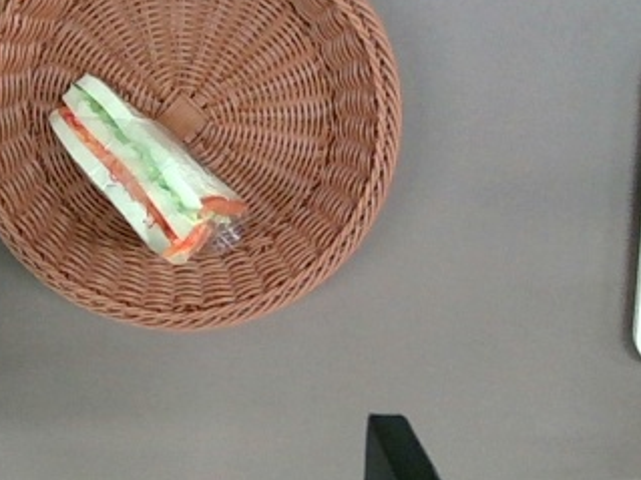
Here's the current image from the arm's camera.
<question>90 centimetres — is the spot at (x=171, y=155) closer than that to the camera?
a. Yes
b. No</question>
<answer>a</answer>
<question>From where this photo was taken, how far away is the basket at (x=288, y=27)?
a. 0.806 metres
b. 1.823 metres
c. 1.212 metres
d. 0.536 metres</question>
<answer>d</answer>
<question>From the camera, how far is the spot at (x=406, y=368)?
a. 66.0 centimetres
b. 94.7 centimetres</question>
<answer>a</answer>
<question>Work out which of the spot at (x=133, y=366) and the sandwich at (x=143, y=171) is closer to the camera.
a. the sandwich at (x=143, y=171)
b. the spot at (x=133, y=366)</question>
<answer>a</answer>
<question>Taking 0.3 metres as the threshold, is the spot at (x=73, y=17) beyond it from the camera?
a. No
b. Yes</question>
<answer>b</answer>
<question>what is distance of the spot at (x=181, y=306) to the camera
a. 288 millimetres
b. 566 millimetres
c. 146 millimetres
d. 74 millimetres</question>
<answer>b</answer>
